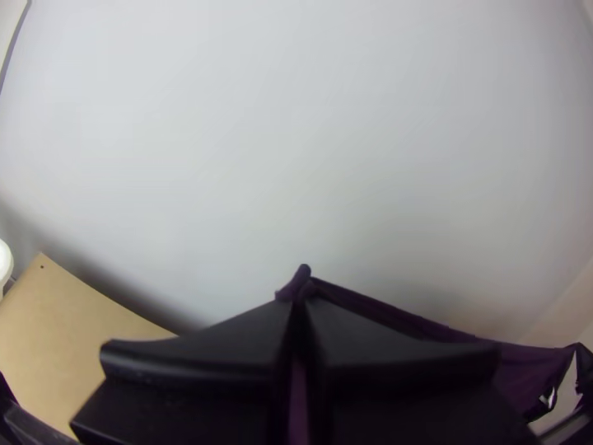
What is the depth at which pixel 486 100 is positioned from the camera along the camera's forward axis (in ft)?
1.37

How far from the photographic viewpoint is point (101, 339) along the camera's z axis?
0.36 meters

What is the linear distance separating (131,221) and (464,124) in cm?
66.0

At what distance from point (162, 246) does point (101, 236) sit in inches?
5.80

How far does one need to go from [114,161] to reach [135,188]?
0.07 m

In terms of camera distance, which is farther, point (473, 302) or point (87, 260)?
point (473, 302)

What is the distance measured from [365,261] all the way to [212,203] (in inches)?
12.69

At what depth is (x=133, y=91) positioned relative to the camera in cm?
38.4

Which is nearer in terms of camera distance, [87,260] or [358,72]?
[358,72]

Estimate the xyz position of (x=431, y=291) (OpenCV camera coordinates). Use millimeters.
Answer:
(331, 168, 630)

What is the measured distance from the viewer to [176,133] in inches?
16.81

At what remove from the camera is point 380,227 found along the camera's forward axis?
0.53 meters

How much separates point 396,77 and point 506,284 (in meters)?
0.67

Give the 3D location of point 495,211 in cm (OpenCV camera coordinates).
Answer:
(45.2, -2.8, 53.2)

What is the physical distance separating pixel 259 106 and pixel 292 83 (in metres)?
0.06

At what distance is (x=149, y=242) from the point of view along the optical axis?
513 millimetres

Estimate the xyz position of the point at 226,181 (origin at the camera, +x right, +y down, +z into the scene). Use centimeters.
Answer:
(-12.0, -7.0, 47.2)

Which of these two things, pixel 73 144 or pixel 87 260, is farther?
pixel 87 260

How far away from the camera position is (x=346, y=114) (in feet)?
1.42

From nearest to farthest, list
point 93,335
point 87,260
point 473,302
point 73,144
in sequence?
point 93,335 < point 73,144 < point 87,260 < point 473,302

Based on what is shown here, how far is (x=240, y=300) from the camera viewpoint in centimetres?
59.3

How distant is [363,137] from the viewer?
45.0 centimetres

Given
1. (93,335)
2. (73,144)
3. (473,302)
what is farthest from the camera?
(473,302)
